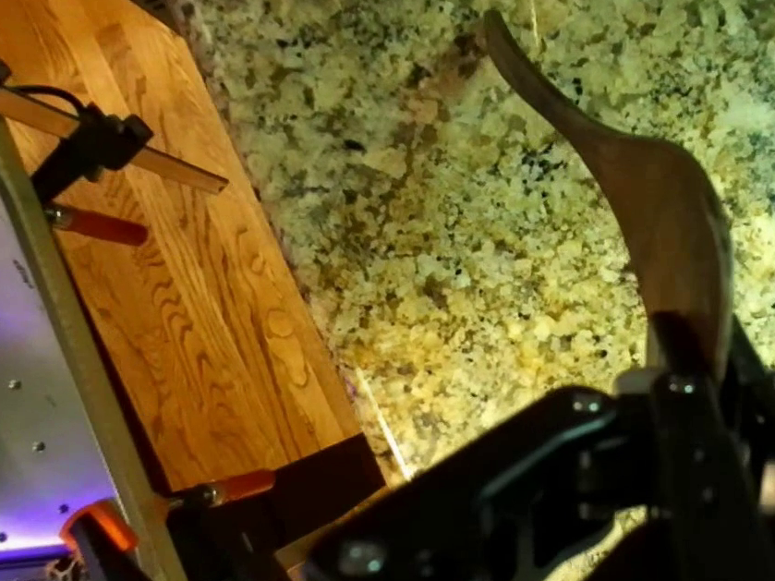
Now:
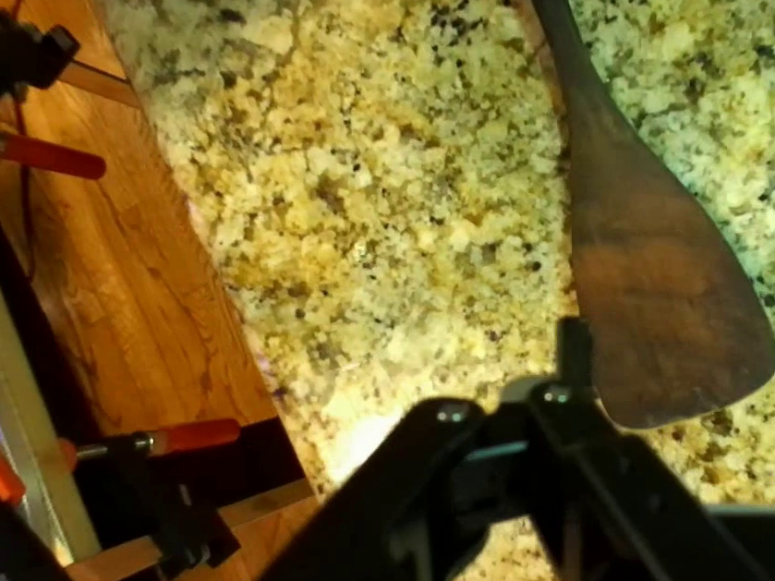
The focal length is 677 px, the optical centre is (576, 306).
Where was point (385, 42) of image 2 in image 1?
[484, 174]
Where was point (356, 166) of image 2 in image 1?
[457, 271]
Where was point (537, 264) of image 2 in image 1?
[604, 352]
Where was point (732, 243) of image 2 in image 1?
[752, 339]
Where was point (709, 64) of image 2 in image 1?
[735, 206]
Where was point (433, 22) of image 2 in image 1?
[523, 161]
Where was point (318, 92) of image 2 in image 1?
[427, 211]
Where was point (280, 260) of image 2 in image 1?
[391, 345]
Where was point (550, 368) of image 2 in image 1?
hidden
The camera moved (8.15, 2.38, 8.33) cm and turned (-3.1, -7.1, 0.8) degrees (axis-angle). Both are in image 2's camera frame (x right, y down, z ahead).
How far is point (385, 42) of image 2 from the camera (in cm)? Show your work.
Match in image 1: (484, 174)
Lens distortion: small
Corrected for the turn = (484, 174) rotated by (3.1, 7.1, -0.8) degrees = (566, 138)
Disparity in x = 566 - 385 = 181 px
Pixels from centre = 566 - 576 = -10 px
Depth = (focal length * move right - pixels from centre * move ahead) / disparity = (677 * 8.15 - (-10) * 8.33) / 181 = (5517.55 - (-83.3)) / 181 = 5600.85 / 181 = 30.9 cm
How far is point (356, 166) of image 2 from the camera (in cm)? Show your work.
Match in image 1: (457, 271)
Lens distortion: small
Corrected for the turn = (457, 271) rotated by (3.1, 7.1, -0.8) degrees = (541, 236)
Disparity in x = 541 - 356 = 185 px
Pixels from centre = 541 - 576 = -35 px
Depth = (focal length * move right - pixels from centre * move ahead) / disparity = (677 * 8.15 - (-35) * 8.33) / 185 = (5517.55 - (-291.55)) / 185 = 5809.1 / 185 = 31.4 cm
